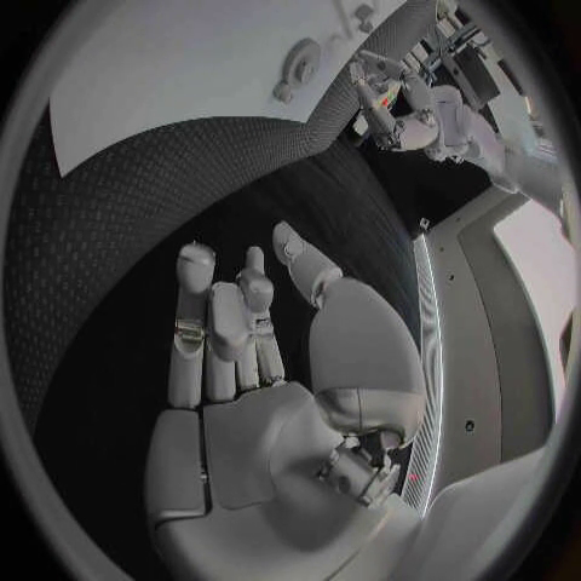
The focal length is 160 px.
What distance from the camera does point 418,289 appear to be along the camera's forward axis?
5.633 feet

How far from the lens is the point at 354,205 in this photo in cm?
132.1

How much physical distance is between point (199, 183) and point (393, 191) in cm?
269.2

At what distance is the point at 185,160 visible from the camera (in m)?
0.129

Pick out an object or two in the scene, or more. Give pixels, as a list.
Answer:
- disc [297, 62]

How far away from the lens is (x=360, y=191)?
147.9cm

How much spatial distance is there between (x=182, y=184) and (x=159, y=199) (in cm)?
3.1

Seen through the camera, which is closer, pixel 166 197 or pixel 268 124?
pixel 166 197

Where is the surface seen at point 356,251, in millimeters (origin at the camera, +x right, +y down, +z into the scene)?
(517, -230, 1126)

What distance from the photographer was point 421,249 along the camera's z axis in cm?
191.2

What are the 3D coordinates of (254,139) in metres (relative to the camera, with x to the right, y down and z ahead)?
(-0.048, -0.181, 0.202)

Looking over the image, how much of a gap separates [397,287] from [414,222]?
1473 mm

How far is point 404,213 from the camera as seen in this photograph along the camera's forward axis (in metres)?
2.054

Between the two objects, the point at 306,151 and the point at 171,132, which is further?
the point at 306,151

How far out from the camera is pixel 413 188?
1782mm

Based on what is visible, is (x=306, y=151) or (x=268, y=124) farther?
(x=306, y=151)

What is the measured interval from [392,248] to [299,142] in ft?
5.378

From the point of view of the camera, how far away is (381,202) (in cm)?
174.0
